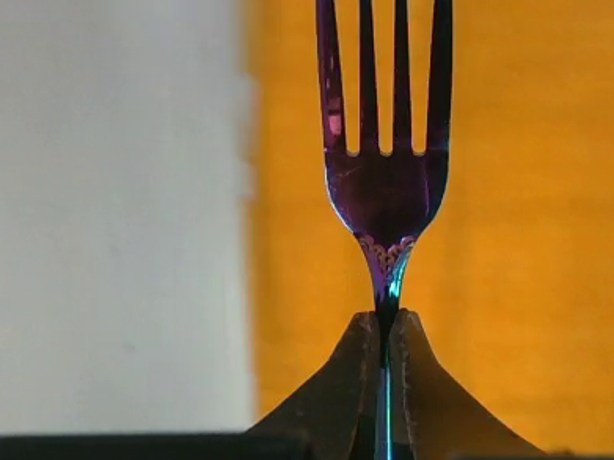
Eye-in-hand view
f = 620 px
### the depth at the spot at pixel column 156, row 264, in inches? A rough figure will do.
9 inches.

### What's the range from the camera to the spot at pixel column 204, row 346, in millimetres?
235 millimetres.

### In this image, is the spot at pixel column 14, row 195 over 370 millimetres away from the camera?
No.

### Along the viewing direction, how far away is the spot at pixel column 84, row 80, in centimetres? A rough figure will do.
20 centimetres.

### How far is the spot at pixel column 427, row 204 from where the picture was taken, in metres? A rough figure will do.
0.13 metres.

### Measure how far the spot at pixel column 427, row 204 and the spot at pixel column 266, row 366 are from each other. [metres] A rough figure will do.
0.13 metres.

